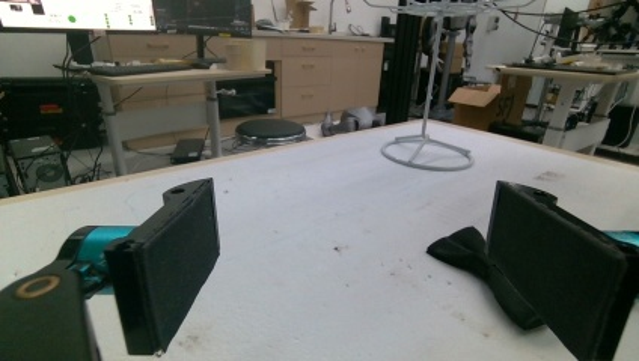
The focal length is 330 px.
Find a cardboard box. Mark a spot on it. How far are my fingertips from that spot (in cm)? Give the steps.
Where the fingertips would meet: pixel (349, 198), depth ≈ 11.2 cm
Cardboard box: pixel (487, 103), depth ≈ 207.8 cm
Ahead = object depth - fingertip depth = 207.8 - 11.2 = 196.6 cm
Right of the fingertips ≈ 107.2 cm
Down from the fingertips ≈ -49.3 cm
Distance = sqrt(ahead^2 + right^2 + down^2) = sqrt(196.6^2 + 107.2^2 + (-49.3)^2) = 229.3 cm
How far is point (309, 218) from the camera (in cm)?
31.3
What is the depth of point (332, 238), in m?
0.283
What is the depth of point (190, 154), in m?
2.146
